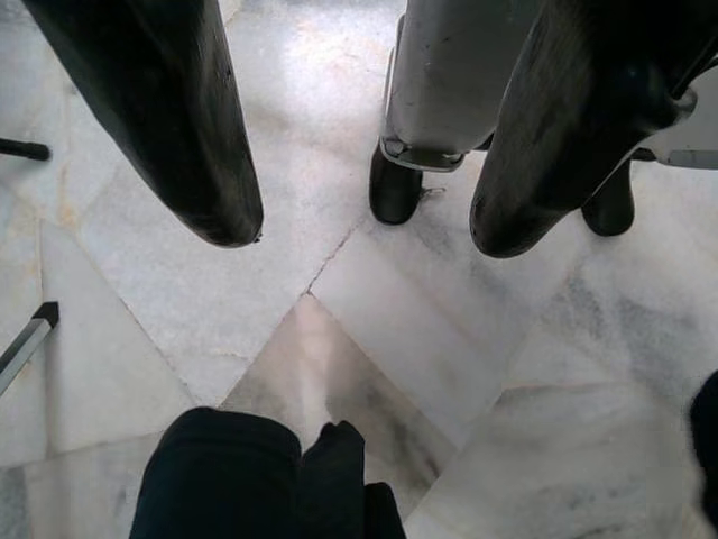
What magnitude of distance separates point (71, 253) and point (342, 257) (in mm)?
383

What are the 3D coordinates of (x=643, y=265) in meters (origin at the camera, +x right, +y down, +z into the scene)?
(0.387, -0.016, 0.602)

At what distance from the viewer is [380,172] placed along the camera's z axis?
56.4 centimetres

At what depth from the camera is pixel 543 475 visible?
23.76 inches

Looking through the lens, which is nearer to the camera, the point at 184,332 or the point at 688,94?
the point at 688,94

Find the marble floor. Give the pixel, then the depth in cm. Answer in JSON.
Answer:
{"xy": [337, 359], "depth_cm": 61.0}

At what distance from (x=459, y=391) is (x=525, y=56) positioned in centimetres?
57.5

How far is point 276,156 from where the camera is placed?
0.612 metres

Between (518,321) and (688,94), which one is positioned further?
(518,321)

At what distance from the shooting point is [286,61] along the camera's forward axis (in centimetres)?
61.0

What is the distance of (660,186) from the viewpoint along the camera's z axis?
60.4 centimetres

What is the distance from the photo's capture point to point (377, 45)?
61.0 cm

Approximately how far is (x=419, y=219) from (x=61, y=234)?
1.648 ft

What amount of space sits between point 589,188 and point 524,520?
0.665 metres

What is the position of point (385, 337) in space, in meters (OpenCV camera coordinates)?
(0.035, 0.082, 0.609)

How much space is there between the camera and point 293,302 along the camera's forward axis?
613mm

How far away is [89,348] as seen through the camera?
0.619 metres

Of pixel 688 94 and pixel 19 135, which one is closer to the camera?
pixel 688 94
